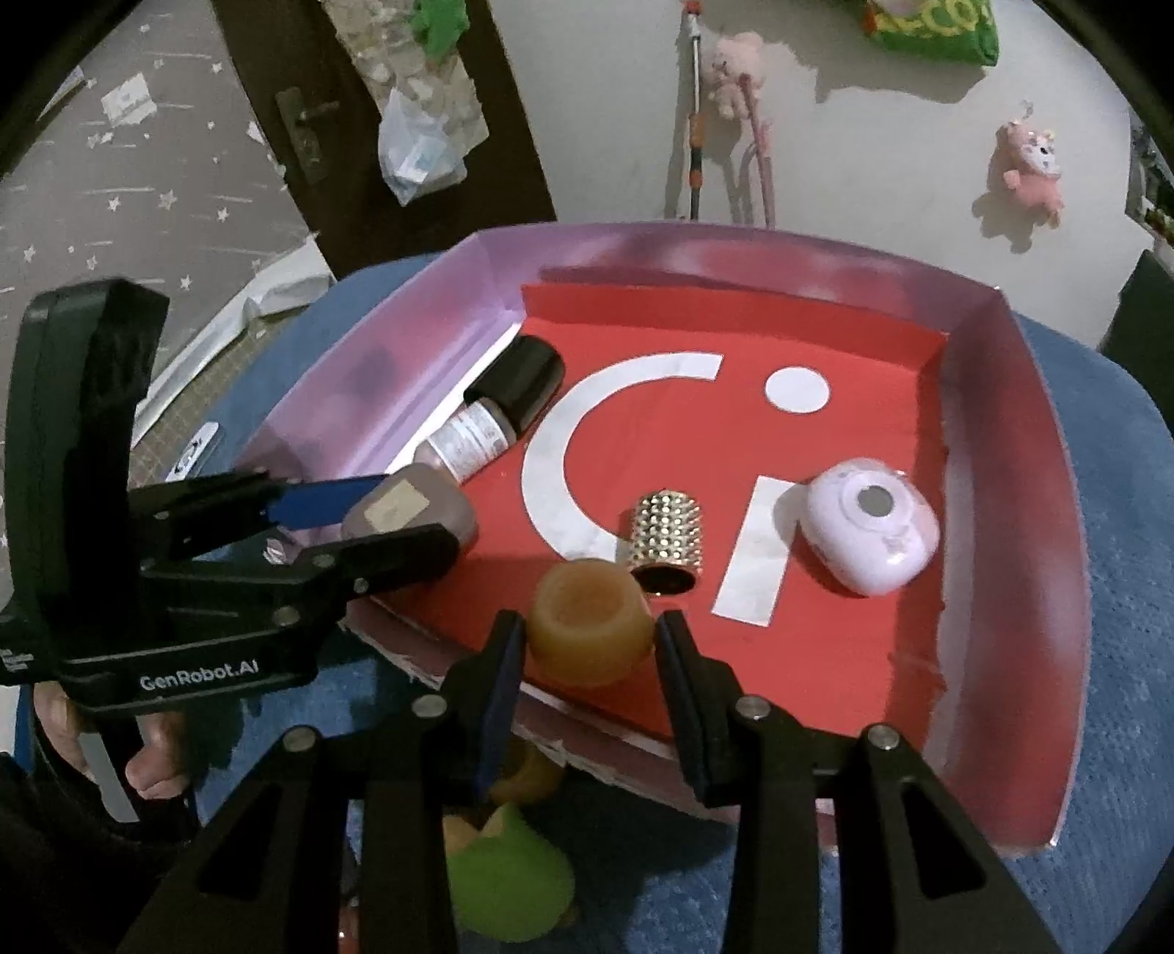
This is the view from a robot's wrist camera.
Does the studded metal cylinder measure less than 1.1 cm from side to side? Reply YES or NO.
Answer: NO
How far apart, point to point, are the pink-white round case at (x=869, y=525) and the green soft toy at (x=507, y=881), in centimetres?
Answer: 15.2
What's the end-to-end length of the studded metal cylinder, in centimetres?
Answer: 3.8
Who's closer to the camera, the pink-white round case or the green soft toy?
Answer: green soft toy
